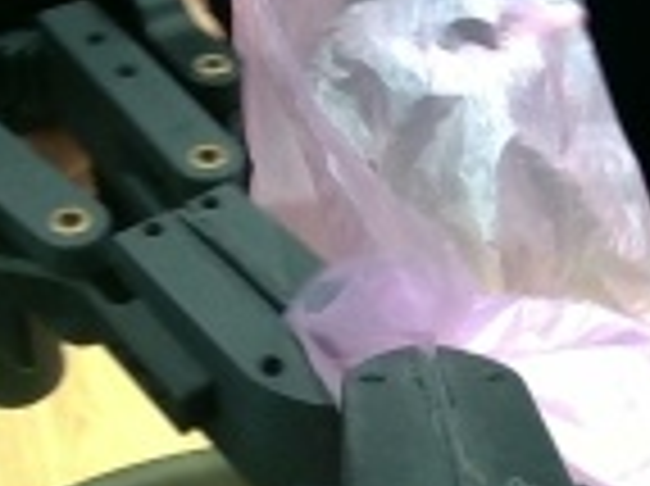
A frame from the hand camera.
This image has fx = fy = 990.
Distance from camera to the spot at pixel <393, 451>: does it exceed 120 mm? no
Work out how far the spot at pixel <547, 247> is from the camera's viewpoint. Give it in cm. Close to 13 cm.
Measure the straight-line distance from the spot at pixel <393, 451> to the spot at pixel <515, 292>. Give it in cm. I get 5 cm.
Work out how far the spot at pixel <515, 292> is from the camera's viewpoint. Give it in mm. 128 mm, roughly.
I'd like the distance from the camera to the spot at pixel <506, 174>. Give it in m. It's 0.13 m away.
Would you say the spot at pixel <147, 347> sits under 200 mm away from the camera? yes
